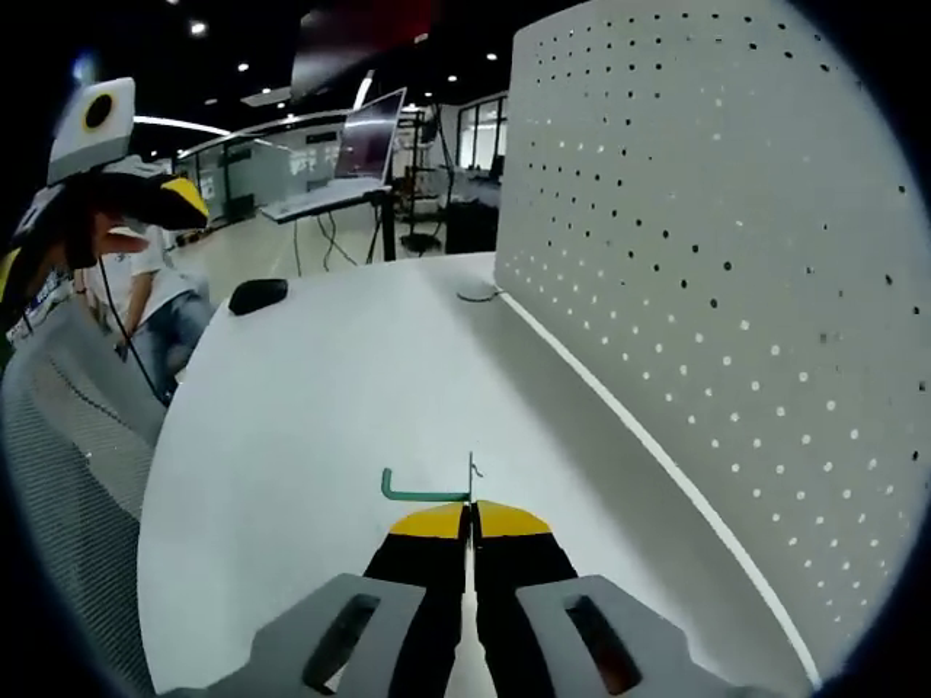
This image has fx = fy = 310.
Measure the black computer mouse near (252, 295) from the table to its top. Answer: About 3.1 centimetres.
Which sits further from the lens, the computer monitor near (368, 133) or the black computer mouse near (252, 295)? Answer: The computer monitor.
